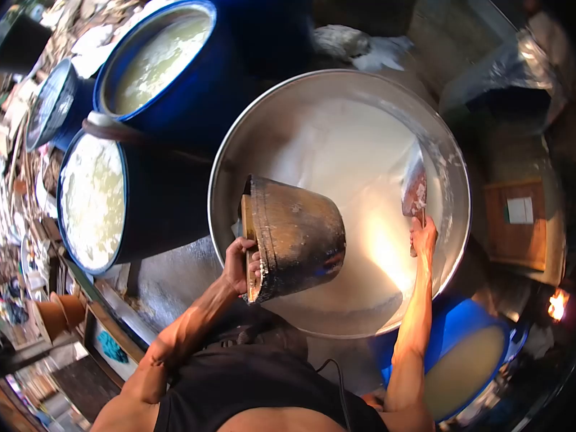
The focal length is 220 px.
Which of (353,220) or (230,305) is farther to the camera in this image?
(353,220)

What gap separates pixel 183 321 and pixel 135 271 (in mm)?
1515

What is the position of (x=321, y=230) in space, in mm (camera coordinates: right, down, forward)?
(68, 30, 446)

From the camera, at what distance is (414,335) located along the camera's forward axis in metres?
0.38

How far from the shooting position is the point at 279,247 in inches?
15.53

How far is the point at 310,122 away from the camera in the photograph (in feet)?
2.33

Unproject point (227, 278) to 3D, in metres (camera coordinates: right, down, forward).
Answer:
(-0.126, 0.132, 0.435)

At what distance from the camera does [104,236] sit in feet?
1.74

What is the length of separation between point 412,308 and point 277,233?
378 millimetres

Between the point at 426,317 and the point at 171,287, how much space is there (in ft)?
5.35

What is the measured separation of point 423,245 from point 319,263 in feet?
1.04

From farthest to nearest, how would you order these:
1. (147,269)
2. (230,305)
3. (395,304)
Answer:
(147,269) > (395,304) > (230,305)

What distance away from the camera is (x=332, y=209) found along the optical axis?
1.606 feet

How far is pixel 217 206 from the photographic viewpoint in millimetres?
619

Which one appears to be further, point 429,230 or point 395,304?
point 395,304

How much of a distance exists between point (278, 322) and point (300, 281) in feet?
0.50

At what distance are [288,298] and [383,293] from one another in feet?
1.14

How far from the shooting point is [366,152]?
70.8 cm

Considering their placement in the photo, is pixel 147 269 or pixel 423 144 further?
pixel 147 269

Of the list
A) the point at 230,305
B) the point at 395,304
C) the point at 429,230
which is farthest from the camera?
the point at 395,304

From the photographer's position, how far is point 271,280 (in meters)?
0.38

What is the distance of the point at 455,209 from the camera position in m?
0.59

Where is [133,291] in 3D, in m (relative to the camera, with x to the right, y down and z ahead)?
(-1.298, 0.653, 1.450)
